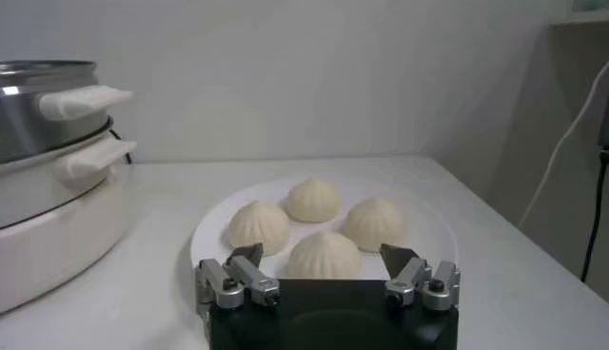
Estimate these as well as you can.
(1) Camera distance of the spot at pixel (x=592, y=186) (inches)? Return JSON.
Solution: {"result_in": 30.8}
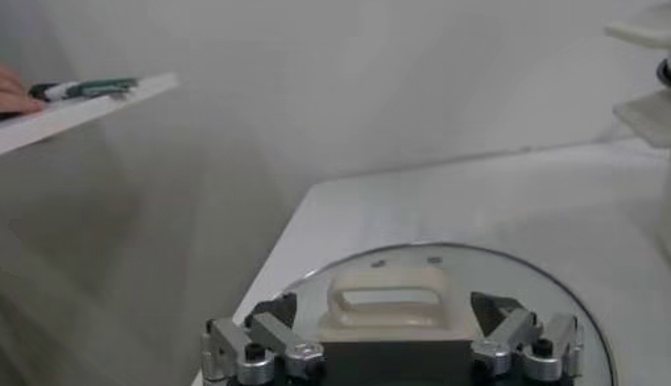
(2) Camera distance of the spot at pixel (x=185, y=65) (inches)? Return JSON.
Solution: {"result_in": 26.2}
